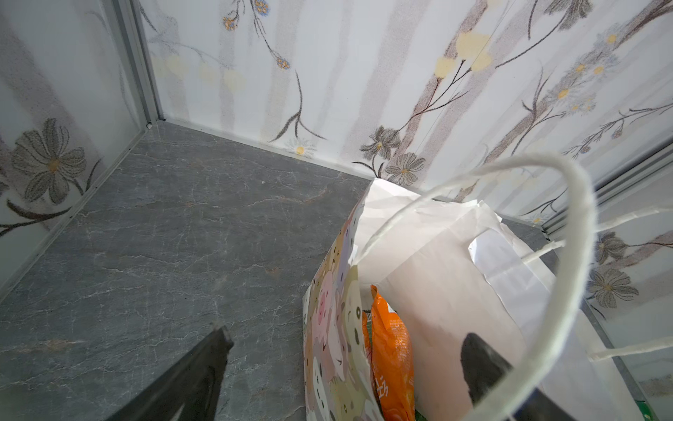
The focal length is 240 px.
[request] Can you see whether the spot at pixel [120, 346] or the spot at pixel [72, 166] is farther from the camera?
A: the spot at pixel [120, 346]
B: the spot at pixel [72, 166]
[reply] B
[request] how far away is the spot at pixel [80, 293] from the camera in this shot
A: 130.0 cm
B: 278.3 cm
C: 28.3 cm
D: 60.7 cm
[reply] C
[request] In terms of distance to the camera, which is greater: the spot at pixel [410, 244] or the spot at pixel [606, 33]?
A: the spot at pixel [606, 33]
B: the spot at pixel [410, 244]
[reply] A
[request] Say the depth of the spot at pixel [137, 376].
A: 26.1 cm
B: 37.2 cm
[reply] A
[request] Please report the distance between the lens and the spot at pixel [102, 326].
A: 27.4 cm
B: 57.2 cm
[reply] A
[request] How distant is the spot at pixel [102, 326] from the spot at pixel [410, 244]?
A: 37.4 cm
B: 8.0 cm
C: 17.3 cm
[reply] A
[request] From the spot at pixel [137, 376], how far is the spot at pixel [120, 346]?
A: 7.3 cm
B: 3.9 cm
C: 2.1 cm
[reply] B
